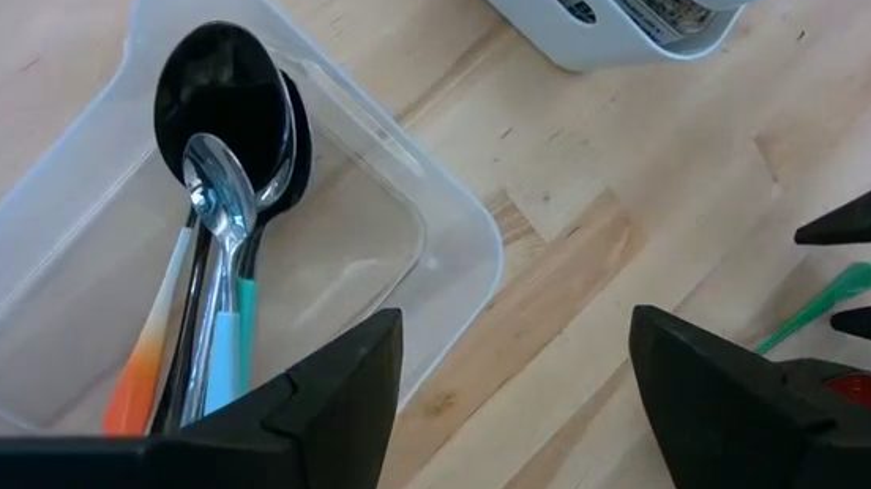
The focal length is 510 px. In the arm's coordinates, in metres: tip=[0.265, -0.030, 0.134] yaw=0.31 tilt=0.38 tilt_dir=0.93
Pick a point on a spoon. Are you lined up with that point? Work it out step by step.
Spoon: at (221, 193)
Going straight down, the gripper lands at: (401, 240)
Gap right in the image ≈ -0.074 m
Gap up in the image ≈ 0.026 m
Image right, in the arm's axes = (cos(yaw), sin(yaw)) = (cos(0.31), sin(0.31)) = (0.952, 0.305)
Image up, in the arm's axes = (-sin(yaw), cos(yaw)) = (-0.305, 0.952)
Move = gap right × image right + gap up × image up = -0.074 × (0.952, 0.305) + 0.026 × (-0.305, 0.952) = (-0.078, 0.002) m
Target = tip + move = (0.265, -0.030) + (-0.078, 0.002) = (0.187, -0.028) m
Length of the move = √((-0.078)² + 0.002²) = 0.078 m
Lined up (within 0.02 m)? 0.078 ≥ 0.02, so no
